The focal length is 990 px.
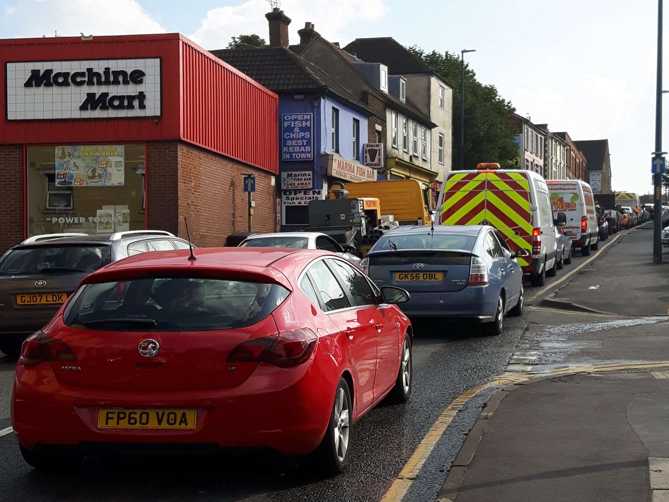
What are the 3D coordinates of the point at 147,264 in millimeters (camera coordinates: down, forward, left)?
(80, 5956, 1133)

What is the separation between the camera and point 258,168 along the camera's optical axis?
33300mm

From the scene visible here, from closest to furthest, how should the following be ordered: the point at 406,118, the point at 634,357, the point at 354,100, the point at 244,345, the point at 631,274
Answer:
1. the point at 244,345
2. the point at 634,357
3. the point at 631,274
4. the point at 354,100
5. the point at 406,118

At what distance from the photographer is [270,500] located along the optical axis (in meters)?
5.35

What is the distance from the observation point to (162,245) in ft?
42.9

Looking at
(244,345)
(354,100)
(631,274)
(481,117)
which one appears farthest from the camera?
(481,117)

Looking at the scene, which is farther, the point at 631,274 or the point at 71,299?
the point at 631,274

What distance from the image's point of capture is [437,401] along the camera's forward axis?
27.6ft

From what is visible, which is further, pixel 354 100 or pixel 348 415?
pixel 354 100

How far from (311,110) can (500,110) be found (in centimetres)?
4000

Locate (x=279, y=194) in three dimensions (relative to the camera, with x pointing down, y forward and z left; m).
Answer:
(-2.12, 37.42, 2.07)

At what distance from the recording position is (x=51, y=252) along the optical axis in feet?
37.6

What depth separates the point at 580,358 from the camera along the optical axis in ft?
35.7

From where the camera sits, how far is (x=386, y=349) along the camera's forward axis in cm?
739

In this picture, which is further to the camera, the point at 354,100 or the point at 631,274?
the point at 354,100

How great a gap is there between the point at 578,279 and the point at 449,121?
41.2 meters

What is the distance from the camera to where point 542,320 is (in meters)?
15.2

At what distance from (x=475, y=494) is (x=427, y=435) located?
1668 mm

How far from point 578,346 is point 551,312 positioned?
4.30 meters

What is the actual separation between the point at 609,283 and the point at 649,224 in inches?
1996

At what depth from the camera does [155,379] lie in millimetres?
5353

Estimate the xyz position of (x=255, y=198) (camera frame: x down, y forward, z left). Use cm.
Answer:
(-175, 3308, 264)

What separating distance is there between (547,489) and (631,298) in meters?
12.6
